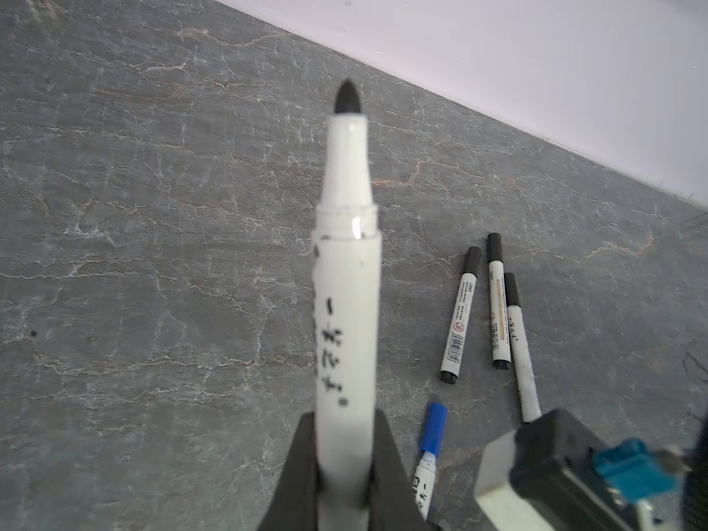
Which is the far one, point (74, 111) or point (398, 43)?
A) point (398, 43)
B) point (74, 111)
A

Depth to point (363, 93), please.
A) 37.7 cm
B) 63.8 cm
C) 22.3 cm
A

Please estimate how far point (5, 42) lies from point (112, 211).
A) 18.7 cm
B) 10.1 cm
A

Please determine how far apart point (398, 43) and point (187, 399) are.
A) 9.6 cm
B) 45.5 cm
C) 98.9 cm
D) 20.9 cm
B

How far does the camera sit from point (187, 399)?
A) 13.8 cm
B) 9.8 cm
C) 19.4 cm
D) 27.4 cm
C

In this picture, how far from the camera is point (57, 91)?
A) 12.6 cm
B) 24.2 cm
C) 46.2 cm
B

